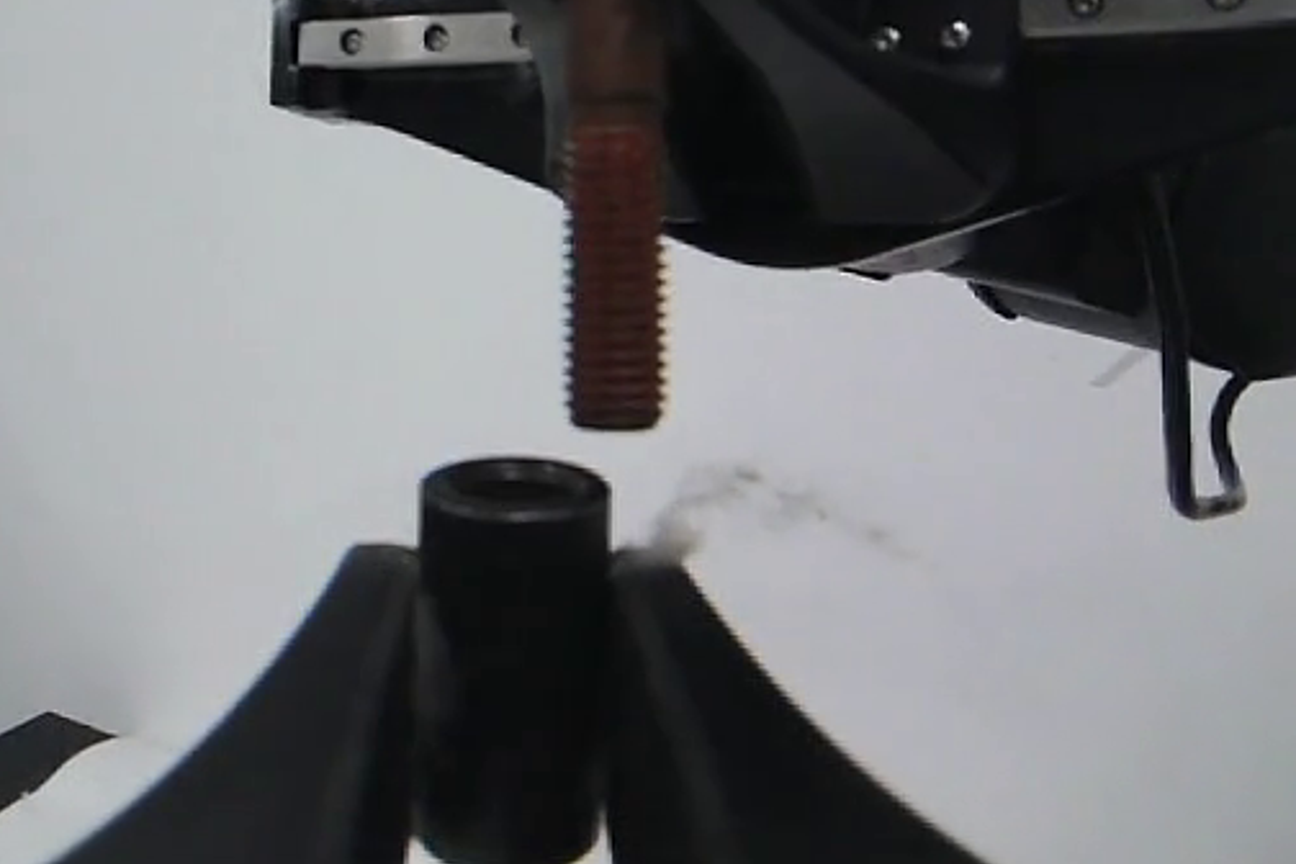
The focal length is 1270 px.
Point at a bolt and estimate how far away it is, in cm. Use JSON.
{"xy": [610, 291], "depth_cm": 12.8}
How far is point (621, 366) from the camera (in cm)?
12.8
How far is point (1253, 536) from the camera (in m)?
0.552
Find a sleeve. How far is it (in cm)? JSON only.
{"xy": [513, 711], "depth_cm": 10.8}
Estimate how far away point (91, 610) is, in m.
0.816
